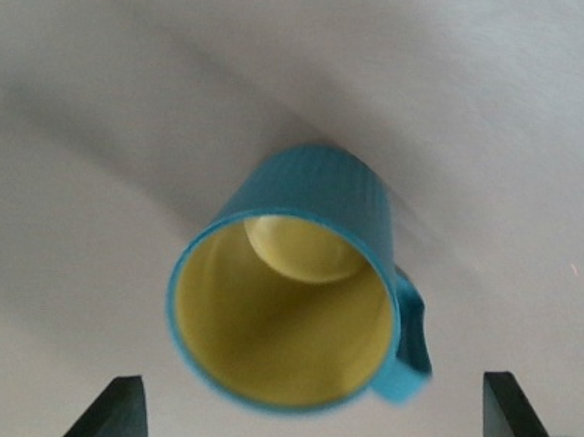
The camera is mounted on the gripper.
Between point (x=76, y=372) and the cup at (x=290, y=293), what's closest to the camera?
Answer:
the cup at (x=290, y=293)
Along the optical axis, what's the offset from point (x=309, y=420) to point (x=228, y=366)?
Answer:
-10.7 cm
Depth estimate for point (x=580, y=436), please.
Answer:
30.1 cm
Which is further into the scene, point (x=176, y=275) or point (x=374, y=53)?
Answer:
point (x=374, y=53)
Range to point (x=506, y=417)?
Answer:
12.4 cm
